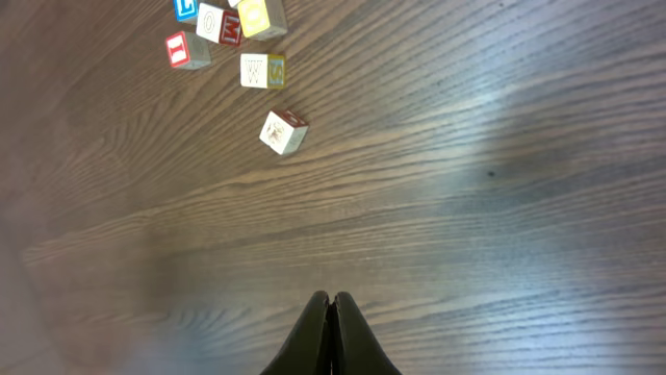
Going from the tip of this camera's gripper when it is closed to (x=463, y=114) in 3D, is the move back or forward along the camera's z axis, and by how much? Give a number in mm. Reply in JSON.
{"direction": "forward", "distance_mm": 169}

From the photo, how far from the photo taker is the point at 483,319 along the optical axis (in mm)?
295

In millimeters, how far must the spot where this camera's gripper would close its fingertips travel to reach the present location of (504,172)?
218

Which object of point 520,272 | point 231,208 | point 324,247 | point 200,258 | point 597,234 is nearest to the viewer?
point 597,234

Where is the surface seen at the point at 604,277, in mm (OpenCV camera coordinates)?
(201, 67, 245)

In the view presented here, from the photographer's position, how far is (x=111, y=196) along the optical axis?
1.699 ft

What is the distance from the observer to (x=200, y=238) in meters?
0.444

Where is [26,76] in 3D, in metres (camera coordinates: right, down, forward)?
(-0.505, -0.182, 0.557)

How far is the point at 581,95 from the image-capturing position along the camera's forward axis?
0.745 ft

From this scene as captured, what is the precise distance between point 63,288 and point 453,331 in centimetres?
75.1

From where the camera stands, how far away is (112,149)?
490 millimetres

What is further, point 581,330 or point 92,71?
point 92,71

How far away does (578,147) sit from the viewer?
23.4 centimetres

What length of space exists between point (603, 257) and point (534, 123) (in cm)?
11.0

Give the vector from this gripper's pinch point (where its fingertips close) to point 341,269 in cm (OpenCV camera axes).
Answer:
(1.3, 5.2, 25.7)

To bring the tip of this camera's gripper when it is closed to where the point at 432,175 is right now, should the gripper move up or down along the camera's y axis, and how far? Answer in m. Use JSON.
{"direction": "up", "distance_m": 0.044}

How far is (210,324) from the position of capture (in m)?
0.478

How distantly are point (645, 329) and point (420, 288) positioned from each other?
0.160 meters

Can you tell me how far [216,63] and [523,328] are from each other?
1.280 feet

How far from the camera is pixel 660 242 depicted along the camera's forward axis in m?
0.226

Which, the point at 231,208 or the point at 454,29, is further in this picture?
the point at 231,208

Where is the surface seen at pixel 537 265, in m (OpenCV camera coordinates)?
(0.164, 0.062, 0.264)

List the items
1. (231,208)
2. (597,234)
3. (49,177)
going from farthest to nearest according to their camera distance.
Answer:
(49,177)
(231,208)
(597,234)

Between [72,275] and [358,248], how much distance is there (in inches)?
24.38

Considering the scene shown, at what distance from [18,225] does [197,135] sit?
1.986 feet

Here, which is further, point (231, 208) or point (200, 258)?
point (200, 258)

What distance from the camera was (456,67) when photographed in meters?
0.259
